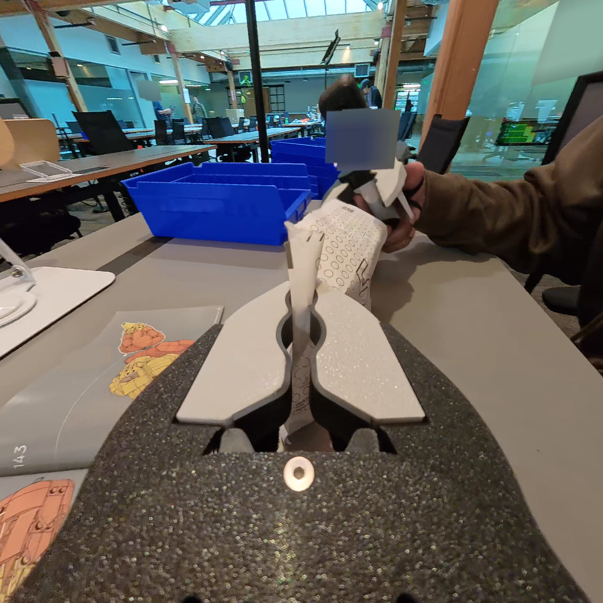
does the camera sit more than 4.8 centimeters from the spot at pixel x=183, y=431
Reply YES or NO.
YES.
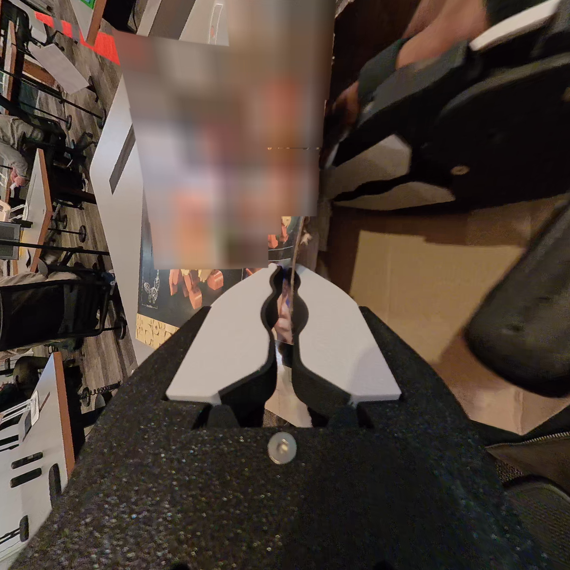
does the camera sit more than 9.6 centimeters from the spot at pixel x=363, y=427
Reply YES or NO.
NO.
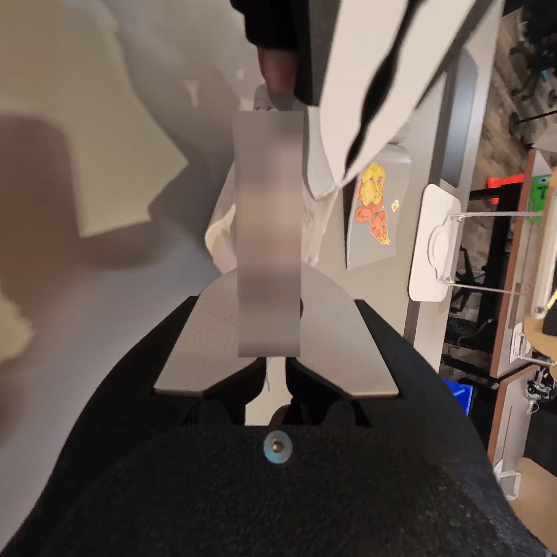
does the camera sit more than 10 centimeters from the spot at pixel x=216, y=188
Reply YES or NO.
YES.
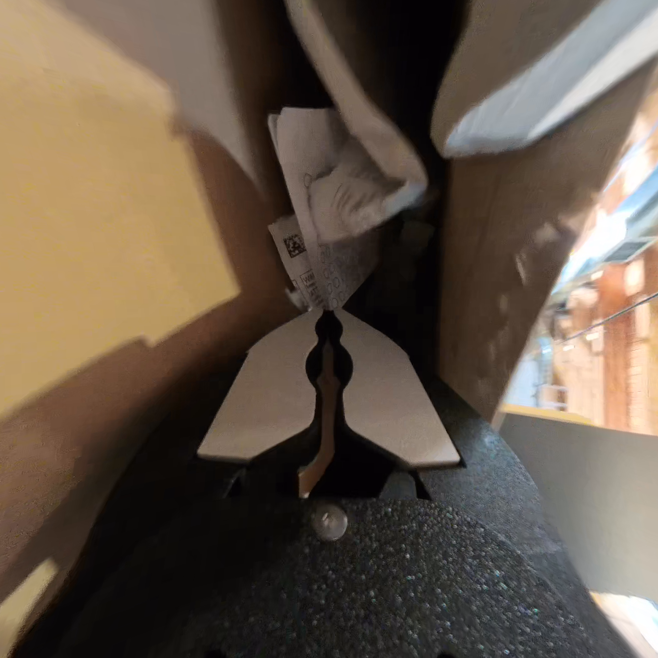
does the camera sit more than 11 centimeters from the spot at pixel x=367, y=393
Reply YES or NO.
NO.
